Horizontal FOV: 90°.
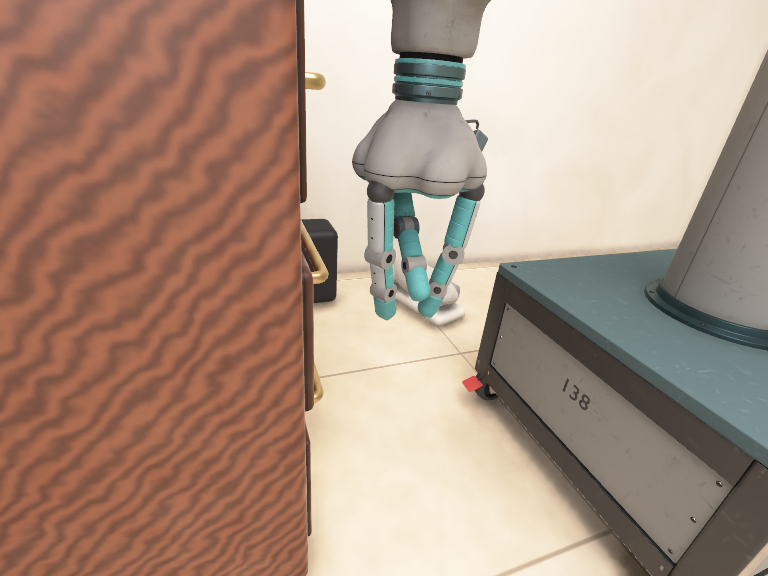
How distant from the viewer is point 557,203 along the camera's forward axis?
1.49 metres

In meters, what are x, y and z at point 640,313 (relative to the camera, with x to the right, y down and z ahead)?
(0.377, 0.038, 0.569)

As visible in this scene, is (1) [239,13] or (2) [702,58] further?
(2) [702,58]

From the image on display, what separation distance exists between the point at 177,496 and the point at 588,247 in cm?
172.3

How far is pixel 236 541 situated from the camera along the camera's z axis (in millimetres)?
409

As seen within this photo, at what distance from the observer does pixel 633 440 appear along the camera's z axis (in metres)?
0.48

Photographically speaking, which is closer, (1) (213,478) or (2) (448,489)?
(1) (213,478)

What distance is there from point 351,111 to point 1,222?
3.241 ft

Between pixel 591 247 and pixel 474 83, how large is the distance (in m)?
0.91

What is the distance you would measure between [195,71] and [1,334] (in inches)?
8.02

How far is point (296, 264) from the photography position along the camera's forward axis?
29.2 centimetres

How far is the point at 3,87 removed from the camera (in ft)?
0.63

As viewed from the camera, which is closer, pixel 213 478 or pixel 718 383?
pixel 213 478

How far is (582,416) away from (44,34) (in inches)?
25.91

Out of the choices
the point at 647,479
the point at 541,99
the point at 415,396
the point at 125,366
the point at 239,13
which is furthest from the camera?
the point at 541,99

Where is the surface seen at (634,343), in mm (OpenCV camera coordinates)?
(320, 71, 494)

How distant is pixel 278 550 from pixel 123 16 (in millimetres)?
501

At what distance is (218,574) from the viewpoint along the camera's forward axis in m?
0.42

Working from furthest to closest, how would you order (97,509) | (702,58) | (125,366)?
(702,58) > (97,509) > (125,366)

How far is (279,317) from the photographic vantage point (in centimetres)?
30.5

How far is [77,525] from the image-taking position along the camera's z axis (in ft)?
1.08

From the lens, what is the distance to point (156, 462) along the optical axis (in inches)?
12.91

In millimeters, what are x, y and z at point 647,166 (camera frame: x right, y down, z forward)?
(1063, -490, 1560)
